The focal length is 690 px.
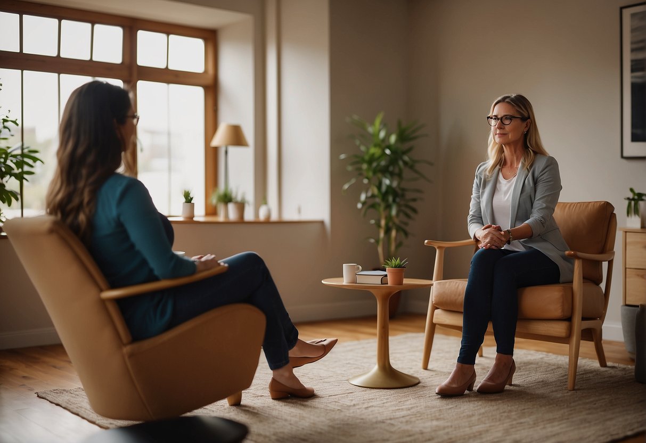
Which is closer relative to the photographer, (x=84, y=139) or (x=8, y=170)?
(x=84, y=139)

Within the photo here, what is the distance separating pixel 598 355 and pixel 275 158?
3095 millimetres

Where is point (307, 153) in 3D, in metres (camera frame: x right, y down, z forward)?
(-0.13, -0.54, 5.43)

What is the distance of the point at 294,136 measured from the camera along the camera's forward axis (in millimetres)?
5508

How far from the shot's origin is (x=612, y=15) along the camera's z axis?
439cm

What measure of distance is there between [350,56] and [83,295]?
3837 millimetres

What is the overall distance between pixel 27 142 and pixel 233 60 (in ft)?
5.90

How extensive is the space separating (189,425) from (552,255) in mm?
1683

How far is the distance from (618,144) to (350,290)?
7.40 ft

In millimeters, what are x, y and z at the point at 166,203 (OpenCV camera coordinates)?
(-1297, -152, 5684)

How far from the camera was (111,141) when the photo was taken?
6.85ft

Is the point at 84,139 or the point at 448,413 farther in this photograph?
the point at 448,413

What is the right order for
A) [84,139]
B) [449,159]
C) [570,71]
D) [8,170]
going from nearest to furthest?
[84,139] < [8,170] < [570,71] < [449,159]

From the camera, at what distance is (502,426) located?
235cm

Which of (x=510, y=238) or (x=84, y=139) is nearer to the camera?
(x=84, y=139)

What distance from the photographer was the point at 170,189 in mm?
5723

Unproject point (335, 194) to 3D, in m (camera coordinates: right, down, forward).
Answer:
(0.10, -0.21, 5.33)

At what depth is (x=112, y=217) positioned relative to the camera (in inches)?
79.5

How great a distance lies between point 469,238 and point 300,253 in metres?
1.32

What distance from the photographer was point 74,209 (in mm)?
2043

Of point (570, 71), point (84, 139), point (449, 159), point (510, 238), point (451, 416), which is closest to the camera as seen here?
point (84, 139)

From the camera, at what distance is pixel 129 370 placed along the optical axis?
2.00 meters

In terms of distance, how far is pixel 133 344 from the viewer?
78.7 inches
